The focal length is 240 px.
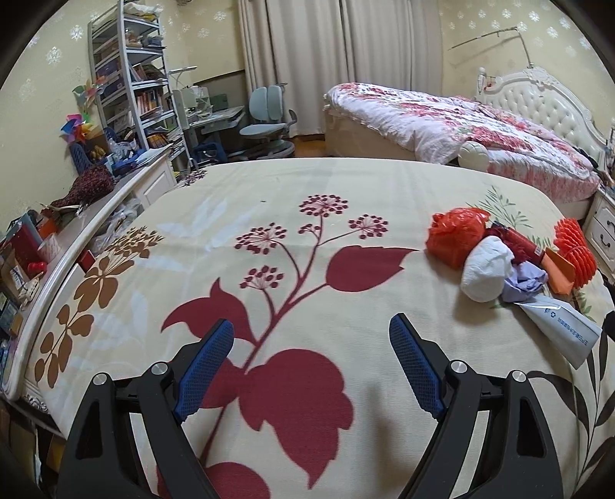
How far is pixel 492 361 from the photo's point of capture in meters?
0.114

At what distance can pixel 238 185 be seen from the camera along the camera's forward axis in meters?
0.348

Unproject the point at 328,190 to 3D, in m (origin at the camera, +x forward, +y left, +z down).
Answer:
(0.301, -0.026, -0.089)

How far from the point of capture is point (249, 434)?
10.5 cm

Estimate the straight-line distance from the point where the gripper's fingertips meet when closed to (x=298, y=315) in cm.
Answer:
3.7

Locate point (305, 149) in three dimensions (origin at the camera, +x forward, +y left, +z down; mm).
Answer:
(2391, 34, -1195)

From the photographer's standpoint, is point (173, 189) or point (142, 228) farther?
point (173, 189)

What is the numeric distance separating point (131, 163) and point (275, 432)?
116.5 cm

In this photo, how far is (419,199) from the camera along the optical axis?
267 mm

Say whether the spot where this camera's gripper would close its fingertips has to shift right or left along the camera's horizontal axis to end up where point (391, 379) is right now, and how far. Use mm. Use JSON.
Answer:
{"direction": "right", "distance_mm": 50}

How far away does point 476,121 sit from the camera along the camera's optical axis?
74.4cm

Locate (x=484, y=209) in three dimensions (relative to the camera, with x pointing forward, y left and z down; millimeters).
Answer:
(243, -232, -65)

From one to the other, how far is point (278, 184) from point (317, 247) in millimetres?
159

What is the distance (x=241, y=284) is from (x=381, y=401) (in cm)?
14.1

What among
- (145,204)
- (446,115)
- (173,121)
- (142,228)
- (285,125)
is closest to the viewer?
(142,228)

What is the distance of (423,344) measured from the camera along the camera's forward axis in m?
0.085

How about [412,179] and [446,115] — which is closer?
[412,179]

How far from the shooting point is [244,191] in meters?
0.328

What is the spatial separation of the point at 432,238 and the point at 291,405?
170mm

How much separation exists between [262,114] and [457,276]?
249.7 centimetres

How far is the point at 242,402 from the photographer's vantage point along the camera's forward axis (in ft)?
0.396

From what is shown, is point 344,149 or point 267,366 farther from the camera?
point 344,149

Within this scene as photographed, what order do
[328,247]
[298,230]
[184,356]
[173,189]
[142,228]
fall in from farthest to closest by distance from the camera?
[173,189] > [142,228] > [298,230] > [328,247] > [184,356]

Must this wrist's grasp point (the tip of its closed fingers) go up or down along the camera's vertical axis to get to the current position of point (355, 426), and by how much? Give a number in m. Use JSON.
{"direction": "down", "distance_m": 0.059}

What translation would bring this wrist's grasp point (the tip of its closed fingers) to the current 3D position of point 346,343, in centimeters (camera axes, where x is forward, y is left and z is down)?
(1.5, -2.5, 2.1)

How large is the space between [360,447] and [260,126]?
2468 millimetres

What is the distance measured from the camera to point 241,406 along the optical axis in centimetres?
11.9
